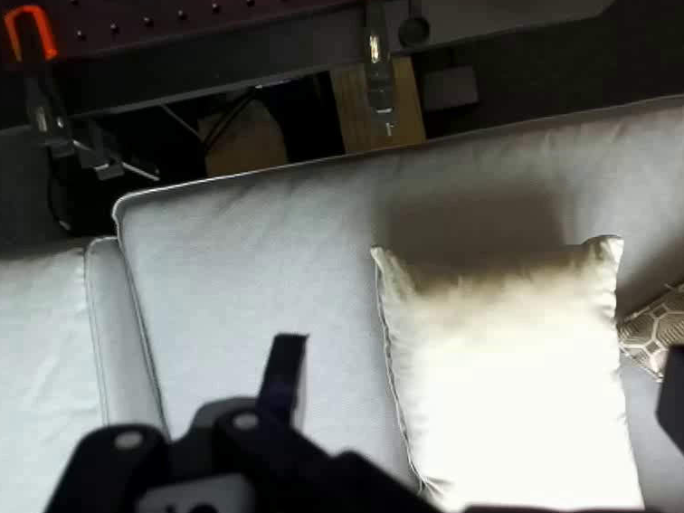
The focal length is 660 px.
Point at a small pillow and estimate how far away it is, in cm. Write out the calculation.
Location: (514, 375)
Opposite edges: (390, 385), (620, 368)
Apparent span = √((620 - 390)² + (385 - 368)²) = 231 px
True span ≈ 24.7 cm
Depth = focal length · true span / apparent span = 660 · 24.7 / 231 = 70.6 cm
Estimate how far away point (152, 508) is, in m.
0.10
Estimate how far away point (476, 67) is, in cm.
135.3
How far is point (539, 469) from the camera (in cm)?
72.9
